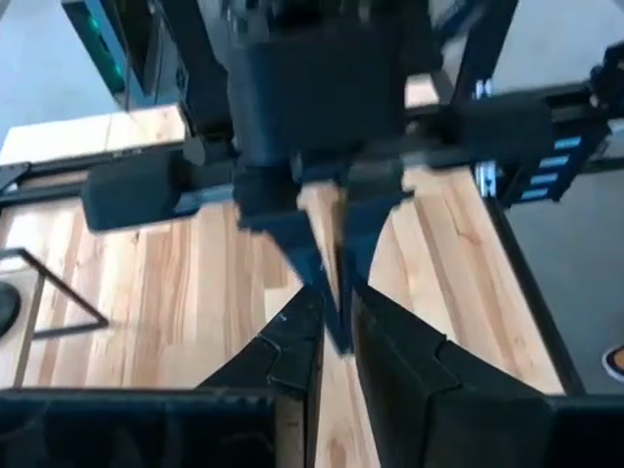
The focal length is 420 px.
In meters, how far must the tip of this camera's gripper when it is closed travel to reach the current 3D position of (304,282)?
0.07

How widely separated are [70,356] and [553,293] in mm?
1513

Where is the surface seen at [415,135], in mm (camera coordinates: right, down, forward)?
(44, -42, 181)

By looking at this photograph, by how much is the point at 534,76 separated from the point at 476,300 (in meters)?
2.02

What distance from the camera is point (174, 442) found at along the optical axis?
0.04 m

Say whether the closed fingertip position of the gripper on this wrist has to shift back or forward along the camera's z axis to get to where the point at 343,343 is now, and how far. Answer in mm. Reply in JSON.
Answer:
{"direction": "forward", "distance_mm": 92}

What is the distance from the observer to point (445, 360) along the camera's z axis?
6.7 cm

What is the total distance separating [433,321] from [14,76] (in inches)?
114.90

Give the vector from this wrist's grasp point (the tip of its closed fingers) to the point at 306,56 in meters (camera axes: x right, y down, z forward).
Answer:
(-0.008, -0.069, 0.006)

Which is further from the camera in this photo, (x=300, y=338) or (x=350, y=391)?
(x=350, y=391)

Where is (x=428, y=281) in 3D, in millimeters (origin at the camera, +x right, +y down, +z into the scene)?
(150, 62, 551)

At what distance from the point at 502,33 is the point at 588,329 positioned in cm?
125.8

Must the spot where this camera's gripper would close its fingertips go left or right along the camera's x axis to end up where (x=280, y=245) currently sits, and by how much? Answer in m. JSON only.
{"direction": "left", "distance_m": 0.020}

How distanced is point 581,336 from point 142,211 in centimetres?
160.8

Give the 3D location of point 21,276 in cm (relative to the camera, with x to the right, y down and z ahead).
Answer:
(-29.6, 4.3, 41.5)

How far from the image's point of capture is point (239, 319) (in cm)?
53.6

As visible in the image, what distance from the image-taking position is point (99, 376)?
50.3cm

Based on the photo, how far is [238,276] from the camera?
22.46 inches

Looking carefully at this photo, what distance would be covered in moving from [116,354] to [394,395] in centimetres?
53.1

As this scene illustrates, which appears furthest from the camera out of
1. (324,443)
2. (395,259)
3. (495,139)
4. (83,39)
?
(83,39)

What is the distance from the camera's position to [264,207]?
0.555 feet

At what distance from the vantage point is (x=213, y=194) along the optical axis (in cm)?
19.0

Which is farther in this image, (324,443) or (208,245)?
(208,245)

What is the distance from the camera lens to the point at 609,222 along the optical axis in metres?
1.65

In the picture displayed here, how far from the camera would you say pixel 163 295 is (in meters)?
0.56

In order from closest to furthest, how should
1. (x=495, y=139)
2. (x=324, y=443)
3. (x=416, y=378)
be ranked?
1. (x=416, y=378)
2. (x=495, y=139)
3. (x=324, y=443)

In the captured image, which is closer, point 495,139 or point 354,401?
point 495,139
